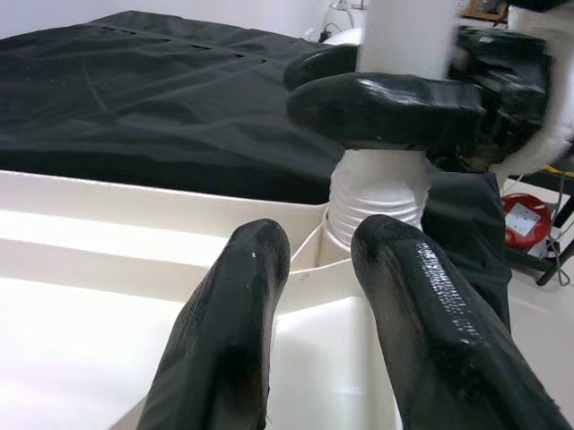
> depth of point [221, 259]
7.5 cm
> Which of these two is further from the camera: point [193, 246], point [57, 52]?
point [57, 52]
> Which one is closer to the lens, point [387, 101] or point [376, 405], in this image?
point [387, 101]
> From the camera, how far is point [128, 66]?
42.5 cm
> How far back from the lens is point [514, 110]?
13.9 cm
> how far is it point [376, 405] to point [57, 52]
52.1 cm
